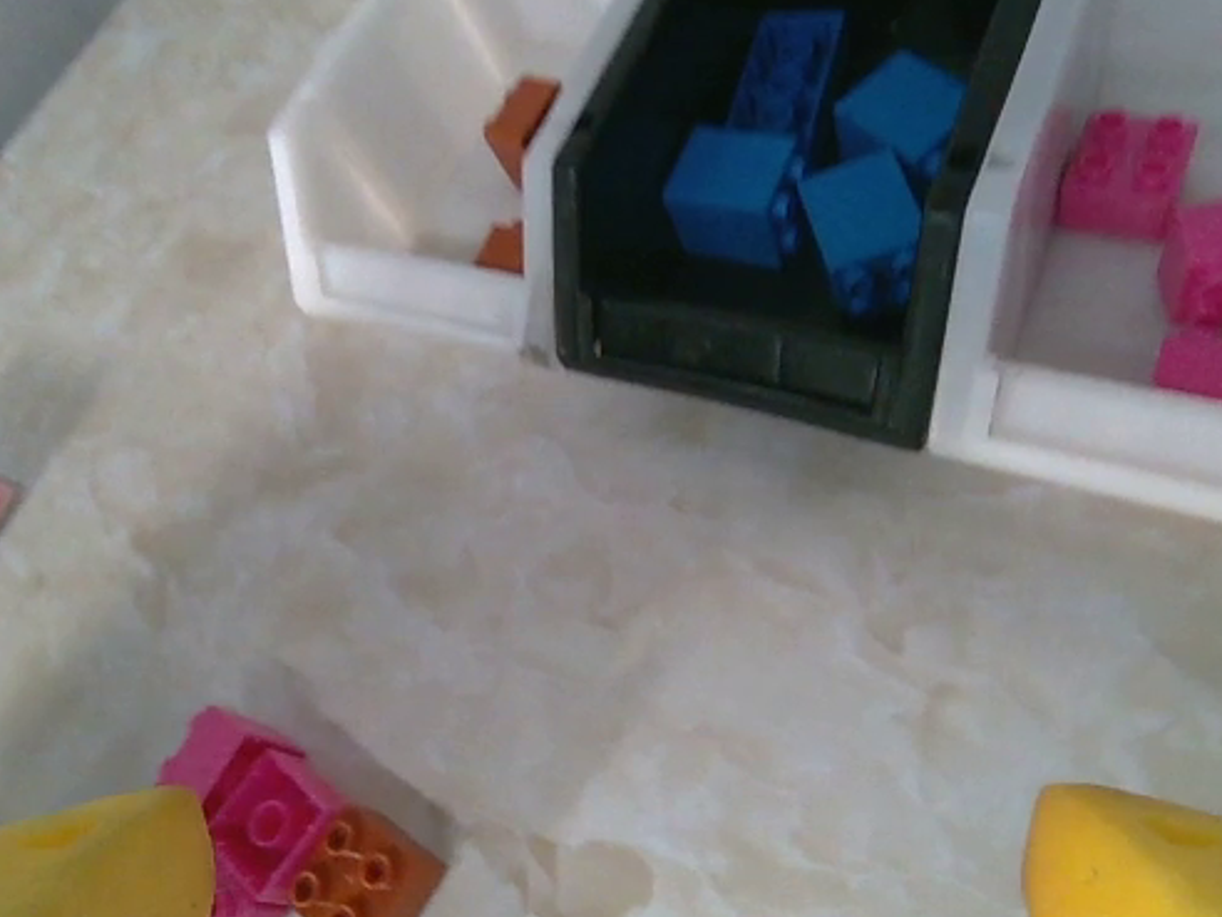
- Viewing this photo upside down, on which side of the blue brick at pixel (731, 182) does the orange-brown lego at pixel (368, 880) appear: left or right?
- Right
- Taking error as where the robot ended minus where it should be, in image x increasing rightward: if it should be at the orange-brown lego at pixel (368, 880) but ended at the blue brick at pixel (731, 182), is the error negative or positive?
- Positive
